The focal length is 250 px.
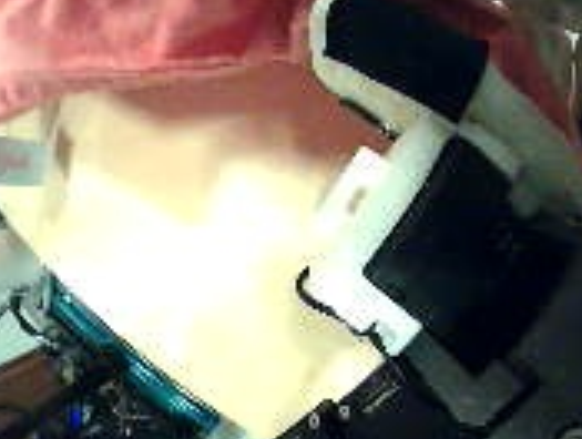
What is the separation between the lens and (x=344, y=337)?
0.148 m

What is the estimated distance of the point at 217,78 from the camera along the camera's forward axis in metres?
0.160

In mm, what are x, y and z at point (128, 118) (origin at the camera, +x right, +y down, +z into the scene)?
(-126, -89, 174)

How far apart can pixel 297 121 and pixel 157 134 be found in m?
0.102

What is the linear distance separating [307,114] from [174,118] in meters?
0.093

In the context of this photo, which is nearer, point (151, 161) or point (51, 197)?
point (151, 161)

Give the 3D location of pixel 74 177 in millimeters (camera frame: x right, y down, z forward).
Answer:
(-202, -51, 188)

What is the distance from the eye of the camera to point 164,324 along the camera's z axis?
0.172 meters

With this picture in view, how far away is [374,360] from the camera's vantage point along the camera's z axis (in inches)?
5.69

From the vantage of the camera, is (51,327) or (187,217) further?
(51,327)

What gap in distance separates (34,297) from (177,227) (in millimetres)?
363

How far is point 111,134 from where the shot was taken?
0.583 feet

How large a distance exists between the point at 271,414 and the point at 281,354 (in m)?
0.058

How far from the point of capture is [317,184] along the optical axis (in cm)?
15.0

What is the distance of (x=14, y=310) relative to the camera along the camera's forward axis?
24.4cm

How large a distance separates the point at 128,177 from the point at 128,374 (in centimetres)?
26.1

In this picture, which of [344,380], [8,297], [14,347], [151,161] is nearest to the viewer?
[344,380]

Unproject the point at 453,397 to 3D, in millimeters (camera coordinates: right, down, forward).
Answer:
(120, 112, 131)

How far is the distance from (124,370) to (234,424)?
0.563ft

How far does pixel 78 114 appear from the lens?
18.6 cm

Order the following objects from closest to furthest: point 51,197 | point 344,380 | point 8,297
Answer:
point 344,380 → point 51,197 → point 8,297

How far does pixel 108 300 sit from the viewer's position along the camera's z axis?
183 mm

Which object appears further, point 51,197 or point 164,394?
point 164,394
